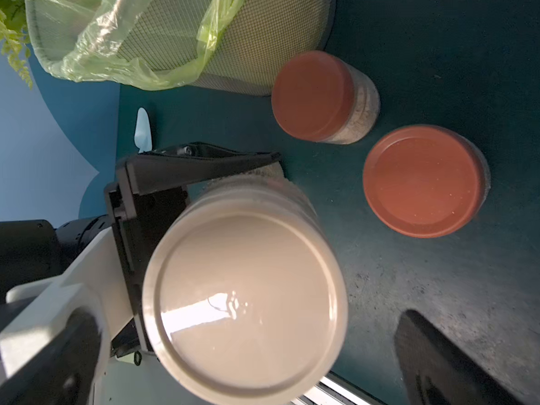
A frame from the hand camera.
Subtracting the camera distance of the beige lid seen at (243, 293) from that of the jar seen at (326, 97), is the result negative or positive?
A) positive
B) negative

A

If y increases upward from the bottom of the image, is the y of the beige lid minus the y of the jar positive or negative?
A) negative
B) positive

A

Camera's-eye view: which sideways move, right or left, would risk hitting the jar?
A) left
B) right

B

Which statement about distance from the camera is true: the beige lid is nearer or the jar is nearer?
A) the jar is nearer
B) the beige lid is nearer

B

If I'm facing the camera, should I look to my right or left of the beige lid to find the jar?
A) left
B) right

A

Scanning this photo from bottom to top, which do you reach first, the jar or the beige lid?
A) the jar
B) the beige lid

B

